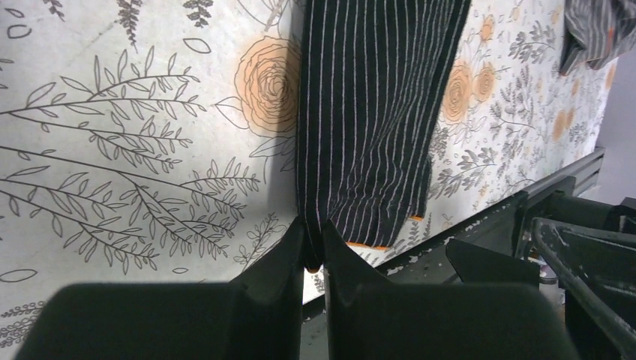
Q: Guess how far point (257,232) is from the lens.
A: about 15 cm
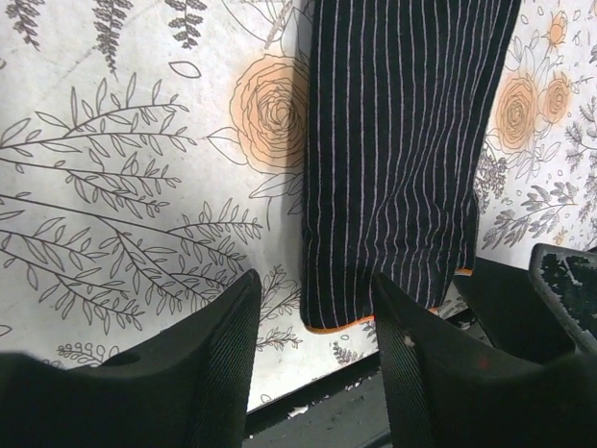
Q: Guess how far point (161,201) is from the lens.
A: about 13 cm
